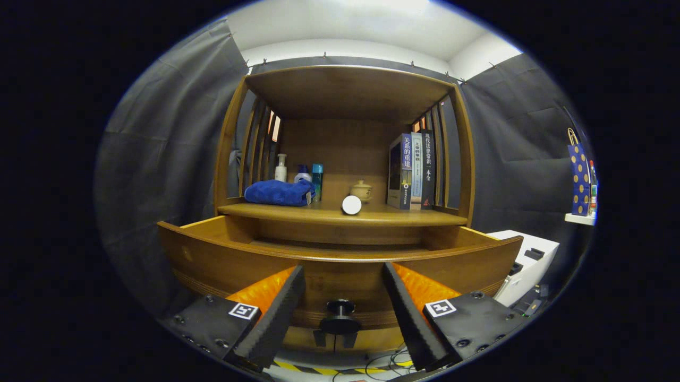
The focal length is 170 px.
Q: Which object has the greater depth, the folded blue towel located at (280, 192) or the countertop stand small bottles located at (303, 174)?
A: countertop stand small bottles
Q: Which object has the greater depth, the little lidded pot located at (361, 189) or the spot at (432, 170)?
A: little lidded pot located at (361, 189)
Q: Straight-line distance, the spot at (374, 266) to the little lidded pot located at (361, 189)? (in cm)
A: 49.2
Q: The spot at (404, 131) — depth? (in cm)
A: 67.8
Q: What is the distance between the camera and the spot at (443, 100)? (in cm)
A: 39.0
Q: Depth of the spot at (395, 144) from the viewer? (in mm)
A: 552
